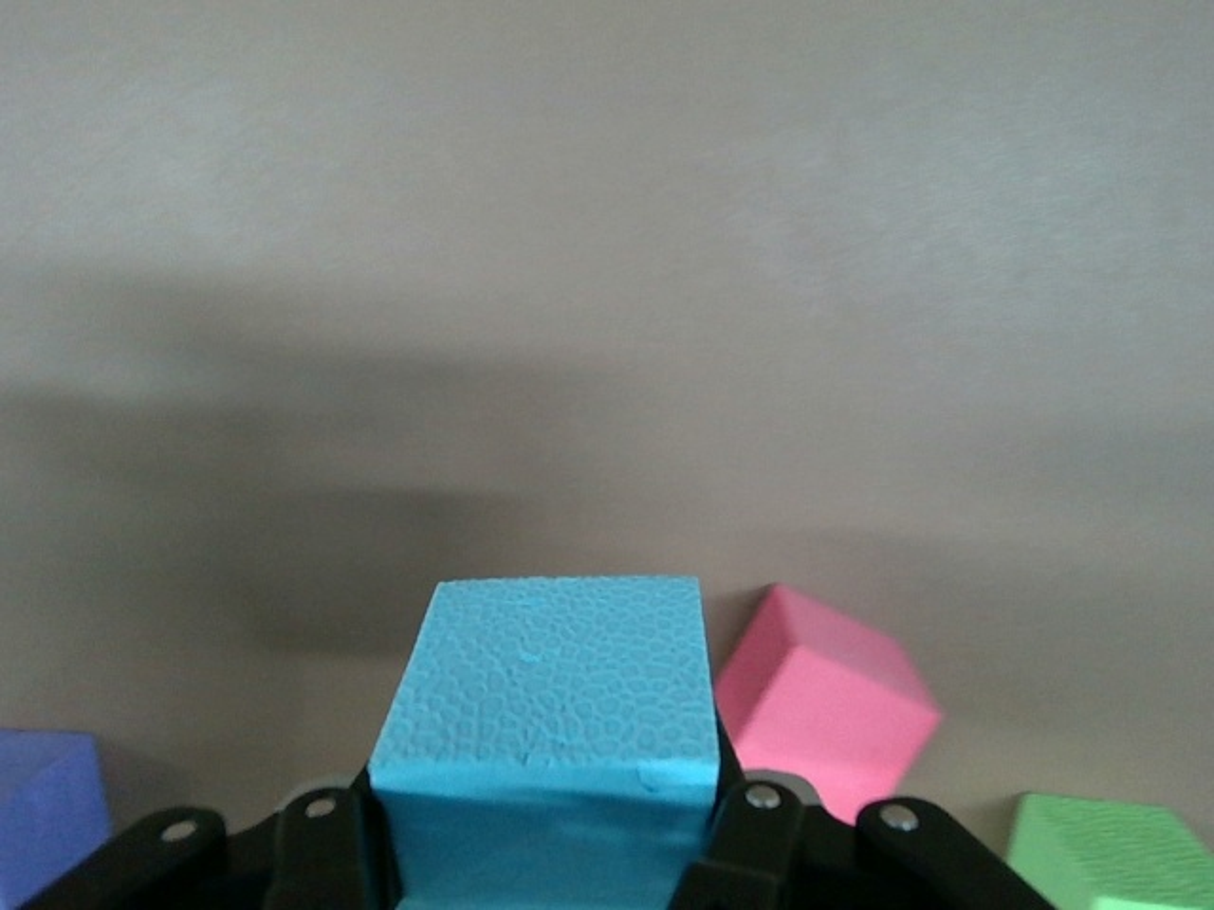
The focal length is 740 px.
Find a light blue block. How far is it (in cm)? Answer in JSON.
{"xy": [545, 759], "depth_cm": 11.5}
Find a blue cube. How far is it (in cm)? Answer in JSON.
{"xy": [52, 797], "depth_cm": 33.9}
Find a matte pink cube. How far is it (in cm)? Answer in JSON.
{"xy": [824, 700], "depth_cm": 26.0}
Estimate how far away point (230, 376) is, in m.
0.316
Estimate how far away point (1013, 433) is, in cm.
29.3
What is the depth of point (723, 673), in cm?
32.3
